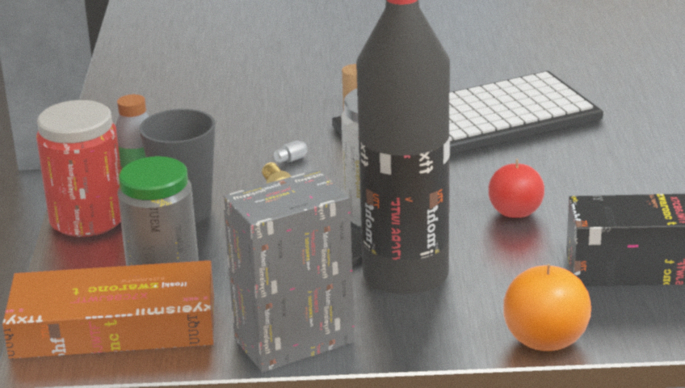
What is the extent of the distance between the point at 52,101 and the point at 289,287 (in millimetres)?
2132

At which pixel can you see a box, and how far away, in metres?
(290,268), 1.304 metres

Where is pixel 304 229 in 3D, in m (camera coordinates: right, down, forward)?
(-0.034, 0.031, 1.292)

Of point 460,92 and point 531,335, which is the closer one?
point 531,335

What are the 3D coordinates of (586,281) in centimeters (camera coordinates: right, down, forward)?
(24.1, 8.7, 144.6)

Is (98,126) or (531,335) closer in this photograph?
(531,335)

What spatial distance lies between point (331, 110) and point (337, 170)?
157 mm

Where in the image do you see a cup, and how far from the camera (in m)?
[186,150], 1.526 m

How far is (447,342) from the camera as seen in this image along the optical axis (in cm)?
137.3

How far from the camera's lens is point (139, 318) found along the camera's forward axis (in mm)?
1361

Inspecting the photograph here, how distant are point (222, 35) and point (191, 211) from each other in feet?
2.037

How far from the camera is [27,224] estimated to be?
3.204 meters

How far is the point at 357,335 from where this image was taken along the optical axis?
1.388 meters

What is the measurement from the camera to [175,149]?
1523 mm

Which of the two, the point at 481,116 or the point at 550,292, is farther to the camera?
the point at 481,116

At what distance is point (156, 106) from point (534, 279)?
2.234 ft

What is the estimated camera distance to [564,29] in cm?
201.2

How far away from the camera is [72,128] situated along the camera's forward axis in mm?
1507

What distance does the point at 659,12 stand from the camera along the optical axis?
2.054 meters
